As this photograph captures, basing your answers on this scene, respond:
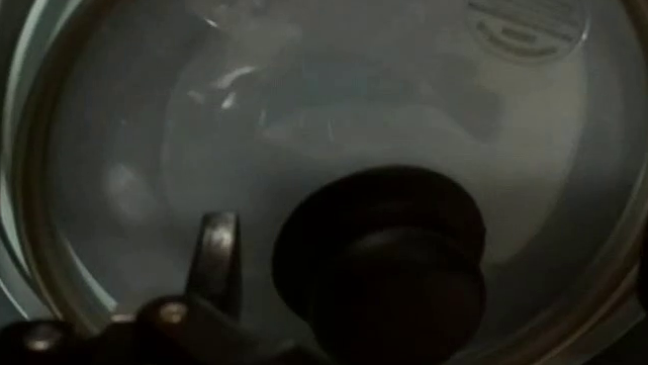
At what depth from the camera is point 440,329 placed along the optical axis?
0.18 m

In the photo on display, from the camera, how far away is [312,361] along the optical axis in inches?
3.80

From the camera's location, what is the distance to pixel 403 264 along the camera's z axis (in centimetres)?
16.8

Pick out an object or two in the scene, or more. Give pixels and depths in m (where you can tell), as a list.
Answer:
- knob [397,270]: 0.168 m
- stamp [528,10]

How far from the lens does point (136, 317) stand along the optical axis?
4.52 inches

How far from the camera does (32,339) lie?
0.10 metres
